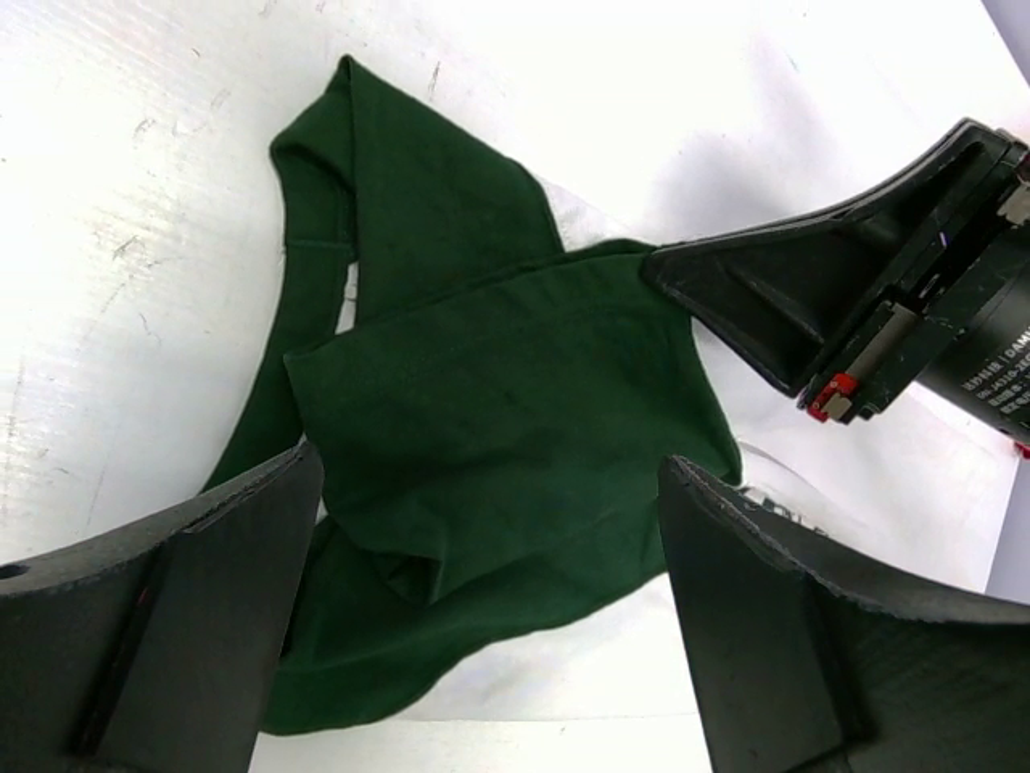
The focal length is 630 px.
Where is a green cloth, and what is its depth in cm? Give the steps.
Position in the image: (502, 403)
Edges: (390, 88), (511, 635)
Apparent span = √((511 - 390)² + (635 - 88)²) = 560 px
Actual span ≈ 23.9 cm
Distance = focal length × actual span / apparent span = 630 × 23.9 / 560 = 26.9 cm
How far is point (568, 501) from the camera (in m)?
0.30
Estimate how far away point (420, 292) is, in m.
0.25
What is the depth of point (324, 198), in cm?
23.0
